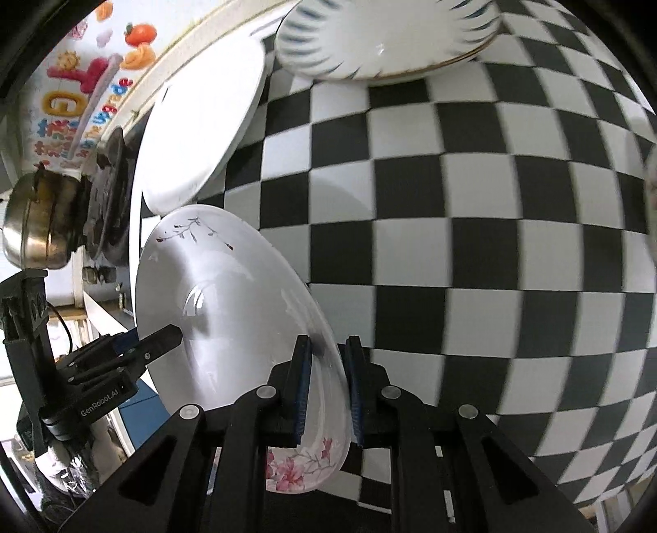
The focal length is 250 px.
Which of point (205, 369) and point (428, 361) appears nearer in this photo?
point (428, 361)

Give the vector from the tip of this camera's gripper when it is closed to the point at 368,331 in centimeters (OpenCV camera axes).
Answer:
(2.2, -0.6, 1.4)

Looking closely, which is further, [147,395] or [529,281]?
[147,395]

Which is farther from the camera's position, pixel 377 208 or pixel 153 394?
pixel 153 394

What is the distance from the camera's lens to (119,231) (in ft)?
0.95

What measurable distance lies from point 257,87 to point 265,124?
3.2 cm

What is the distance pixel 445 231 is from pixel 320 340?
0.08 m

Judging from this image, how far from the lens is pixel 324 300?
155 mm

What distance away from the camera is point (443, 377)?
124 millimetres

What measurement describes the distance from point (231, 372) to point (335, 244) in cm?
11.2

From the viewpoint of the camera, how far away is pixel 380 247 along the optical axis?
0.452 feet

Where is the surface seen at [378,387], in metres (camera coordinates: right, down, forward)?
(0.017, 0.036, 0.078)

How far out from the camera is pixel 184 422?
0.188 ft

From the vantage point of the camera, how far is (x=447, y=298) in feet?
0.40

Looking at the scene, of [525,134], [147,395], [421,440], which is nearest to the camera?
[421,440]

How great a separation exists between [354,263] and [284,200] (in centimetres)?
6.5

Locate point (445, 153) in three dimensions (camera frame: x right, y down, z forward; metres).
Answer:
(0.064, -0.067, 0.116)

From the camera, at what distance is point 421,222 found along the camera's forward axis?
4.97 inches

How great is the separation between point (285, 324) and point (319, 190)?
0.275 feet

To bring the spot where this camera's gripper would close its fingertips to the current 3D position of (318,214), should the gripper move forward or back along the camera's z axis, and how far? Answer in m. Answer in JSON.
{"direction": "forward", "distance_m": 0.025}

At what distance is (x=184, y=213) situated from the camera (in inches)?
4.54

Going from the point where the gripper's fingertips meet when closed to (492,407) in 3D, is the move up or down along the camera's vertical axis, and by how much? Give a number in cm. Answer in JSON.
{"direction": "down", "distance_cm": 3.7}

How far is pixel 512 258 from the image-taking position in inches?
4.11

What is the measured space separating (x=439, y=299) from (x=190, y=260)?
153 millimetres

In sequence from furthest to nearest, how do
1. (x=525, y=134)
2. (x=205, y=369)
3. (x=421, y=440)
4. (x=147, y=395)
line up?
(x=147, y=395) → (x=205, y=369) → (x=525, y=134) → (x=421, y=440)

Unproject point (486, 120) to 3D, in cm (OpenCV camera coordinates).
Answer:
(8.8, -8.8, 10.2)

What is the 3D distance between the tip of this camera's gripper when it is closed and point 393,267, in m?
0.06
